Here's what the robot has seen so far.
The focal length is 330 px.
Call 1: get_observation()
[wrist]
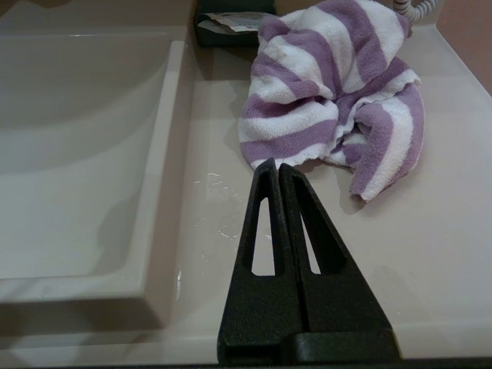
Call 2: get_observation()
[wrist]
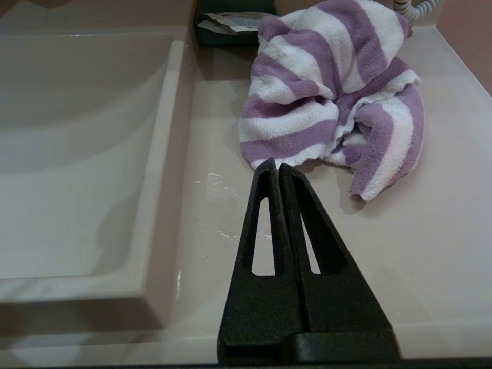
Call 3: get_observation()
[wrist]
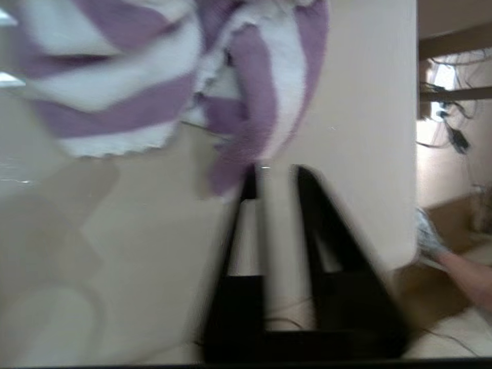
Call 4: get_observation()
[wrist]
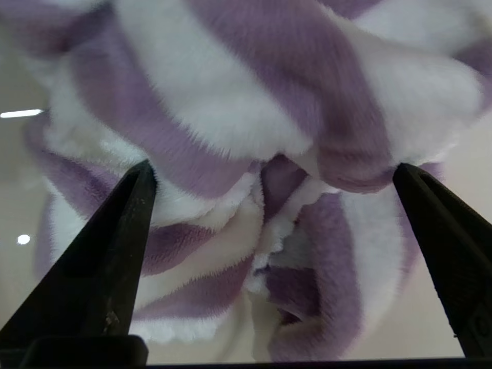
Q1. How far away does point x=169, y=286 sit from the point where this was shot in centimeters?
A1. 16.4 centimetres.

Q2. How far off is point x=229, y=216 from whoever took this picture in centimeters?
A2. 14.0 centimetres.

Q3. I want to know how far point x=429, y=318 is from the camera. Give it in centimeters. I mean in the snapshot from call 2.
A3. 22.6 centimetres.

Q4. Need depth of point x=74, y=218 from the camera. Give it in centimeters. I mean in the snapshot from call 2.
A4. 33.6 centimetres.

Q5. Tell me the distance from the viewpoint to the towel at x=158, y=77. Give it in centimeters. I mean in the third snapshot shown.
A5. 18.2 centimetres.

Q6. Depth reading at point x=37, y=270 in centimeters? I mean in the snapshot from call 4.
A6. 16.7 centimetres.

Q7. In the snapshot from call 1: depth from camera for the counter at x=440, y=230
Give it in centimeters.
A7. 26.9 centimetres.

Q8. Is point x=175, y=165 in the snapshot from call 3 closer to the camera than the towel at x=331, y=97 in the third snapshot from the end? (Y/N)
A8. Y.

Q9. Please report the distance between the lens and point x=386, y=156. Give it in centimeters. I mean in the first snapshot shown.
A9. 27.3 centimetres.

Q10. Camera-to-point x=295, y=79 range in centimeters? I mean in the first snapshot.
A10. 29.7 centimetres.

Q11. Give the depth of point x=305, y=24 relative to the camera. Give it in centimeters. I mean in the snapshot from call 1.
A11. 31.1 centimetres.

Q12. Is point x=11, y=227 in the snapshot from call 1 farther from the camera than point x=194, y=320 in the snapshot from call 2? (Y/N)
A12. Y.

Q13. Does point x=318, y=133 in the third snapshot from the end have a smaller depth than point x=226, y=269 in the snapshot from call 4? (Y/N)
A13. N.

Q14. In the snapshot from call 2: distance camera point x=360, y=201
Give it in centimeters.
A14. 29.3 centimetres.

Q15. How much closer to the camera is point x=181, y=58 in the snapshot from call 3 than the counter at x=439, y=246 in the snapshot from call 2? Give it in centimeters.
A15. 7.6 centimetres.

